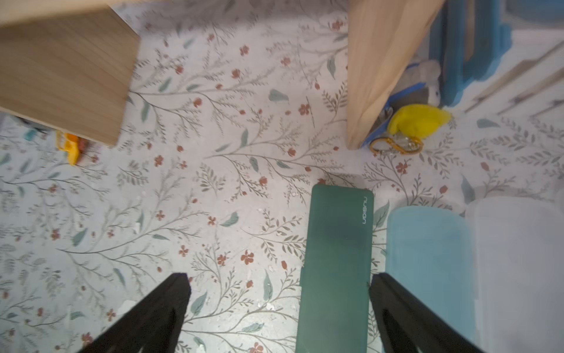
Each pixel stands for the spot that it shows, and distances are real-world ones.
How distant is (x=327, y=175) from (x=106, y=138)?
35.2cm

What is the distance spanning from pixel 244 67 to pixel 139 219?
0.270m

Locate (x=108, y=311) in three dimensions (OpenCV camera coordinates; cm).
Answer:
(-24.0, 18.2, 27.6)

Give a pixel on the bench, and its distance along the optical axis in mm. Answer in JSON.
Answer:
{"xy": [213, 199], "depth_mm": 279}

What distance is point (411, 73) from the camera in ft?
0.661

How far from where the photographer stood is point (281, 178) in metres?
0.266

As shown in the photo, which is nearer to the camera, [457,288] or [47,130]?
[457,288]

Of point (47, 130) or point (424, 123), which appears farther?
point (47, 130)

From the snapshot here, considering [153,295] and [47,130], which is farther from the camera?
[47,130]

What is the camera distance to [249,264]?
0.251 m

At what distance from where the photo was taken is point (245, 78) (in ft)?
1.012

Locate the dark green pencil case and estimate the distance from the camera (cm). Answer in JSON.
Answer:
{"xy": [335, 244], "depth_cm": 21.0}

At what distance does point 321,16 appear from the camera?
0.996 ft

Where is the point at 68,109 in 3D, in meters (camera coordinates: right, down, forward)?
(-0.289, -0.081, 0.269)

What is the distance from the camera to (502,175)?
0.217 meters

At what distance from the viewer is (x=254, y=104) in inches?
11.66

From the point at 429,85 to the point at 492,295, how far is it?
20.6 centimetres

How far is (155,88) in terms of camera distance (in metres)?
0.341

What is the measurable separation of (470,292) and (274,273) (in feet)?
0.676
